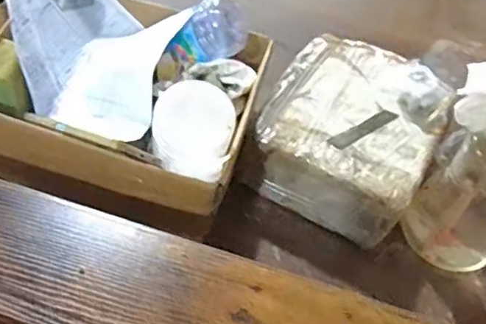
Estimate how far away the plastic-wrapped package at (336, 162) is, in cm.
68.1
